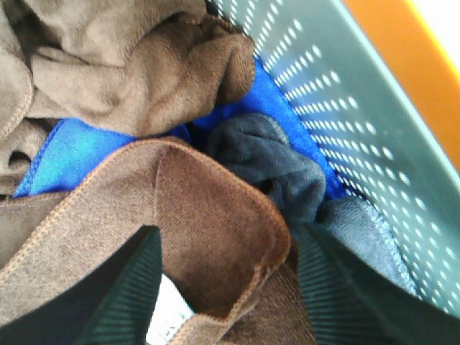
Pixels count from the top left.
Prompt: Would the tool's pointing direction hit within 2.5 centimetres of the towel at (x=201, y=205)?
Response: Yes.

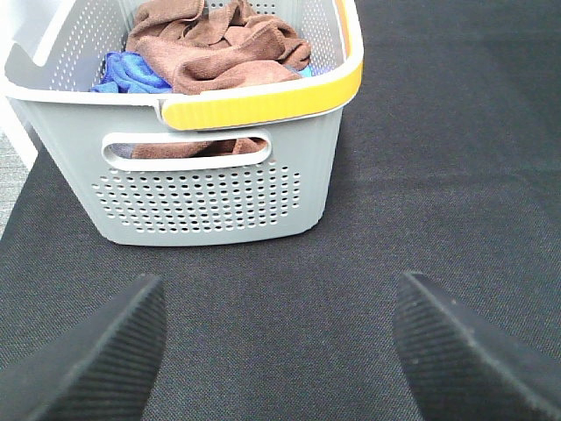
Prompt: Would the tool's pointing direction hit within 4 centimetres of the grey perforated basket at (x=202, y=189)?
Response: No.

